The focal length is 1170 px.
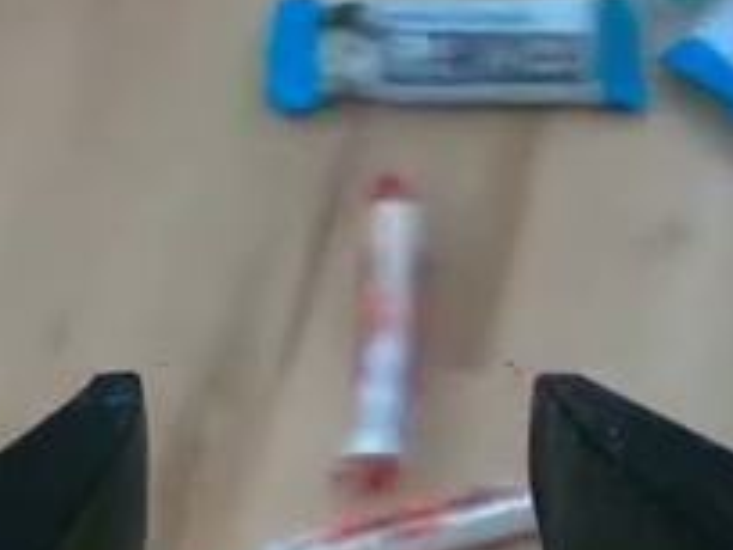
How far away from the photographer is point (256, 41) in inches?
12.22

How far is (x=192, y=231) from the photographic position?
0.287m

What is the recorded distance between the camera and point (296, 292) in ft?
0.916

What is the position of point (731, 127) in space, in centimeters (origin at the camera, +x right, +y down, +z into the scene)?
(8.8, -3.6, 29.4)

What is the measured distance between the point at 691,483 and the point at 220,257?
208 millimetres

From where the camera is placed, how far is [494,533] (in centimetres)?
24.8

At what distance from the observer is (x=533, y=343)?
0.894ft

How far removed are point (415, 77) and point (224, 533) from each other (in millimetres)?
120

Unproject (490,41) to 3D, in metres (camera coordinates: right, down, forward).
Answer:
(0.030, -0.059, 0.295)

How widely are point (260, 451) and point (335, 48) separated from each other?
10.3 centimetres

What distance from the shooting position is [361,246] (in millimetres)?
284

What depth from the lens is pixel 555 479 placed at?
0.102 metres

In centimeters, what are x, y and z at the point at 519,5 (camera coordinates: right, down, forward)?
(3.8, -6.9, 29.9)

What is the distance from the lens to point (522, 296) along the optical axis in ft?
0.910

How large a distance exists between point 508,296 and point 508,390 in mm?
23

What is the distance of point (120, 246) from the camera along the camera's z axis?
0.286 metres

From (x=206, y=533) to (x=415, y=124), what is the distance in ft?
0.374
